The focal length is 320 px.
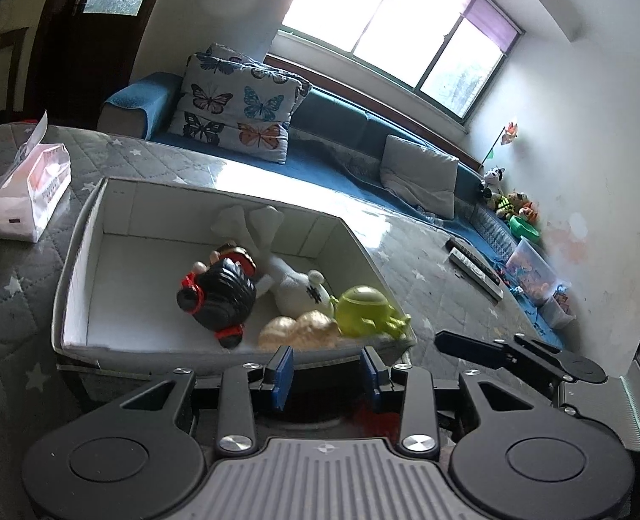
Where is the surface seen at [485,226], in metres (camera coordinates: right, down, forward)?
(1.242, -0.265, 2.128)

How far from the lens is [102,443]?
0.049m

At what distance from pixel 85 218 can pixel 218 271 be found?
0.122 meters

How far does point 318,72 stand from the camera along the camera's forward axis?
201.8 centimetres

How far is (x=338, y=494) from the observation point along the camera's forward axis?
0.147 ft

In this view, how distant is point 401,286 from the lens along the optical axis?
46.4 cm

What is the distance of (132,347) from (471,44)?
3340 mm

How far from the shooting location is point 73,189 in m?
0.305

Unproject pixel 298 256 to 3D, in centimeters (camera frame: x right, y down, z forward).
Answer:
(-2.7, -0.5, 40.8)

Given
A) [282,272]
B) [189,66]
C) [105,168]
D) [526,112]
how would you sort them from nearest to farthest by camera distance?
[282,272]
[105,168]
[189,66]
[526,112]

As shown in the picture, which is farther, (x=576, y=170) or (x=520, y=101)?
(x=520, y=101)

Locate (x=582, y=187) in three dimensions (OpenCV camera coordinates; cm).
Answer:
(183.4, -54.4, 159.5)

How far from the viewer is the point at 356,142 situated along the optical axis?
1885mm

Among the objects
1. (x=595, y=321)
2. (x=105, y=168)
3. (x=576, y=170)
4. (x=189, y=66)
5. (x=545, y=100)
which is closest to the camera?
(x=105, y=168)

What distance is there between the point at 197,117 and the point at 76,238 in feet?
4.502

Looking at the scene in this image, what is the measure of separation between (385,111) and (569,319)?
195.7 centimetres

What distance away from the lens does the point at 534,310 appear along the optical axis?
154.8 centimetres

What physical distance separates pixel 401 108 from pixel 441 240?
220.7 centimetres

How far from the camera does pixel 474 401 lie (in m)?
0.072

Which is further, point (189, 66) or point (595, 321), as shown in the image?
point (595, 321)

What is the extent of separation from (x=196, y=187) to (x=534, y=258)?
201.4cm

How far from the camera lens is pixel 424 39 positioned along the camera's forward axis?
86.20 inches

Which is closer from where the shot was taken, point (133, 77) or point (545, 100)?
point (133, 77)
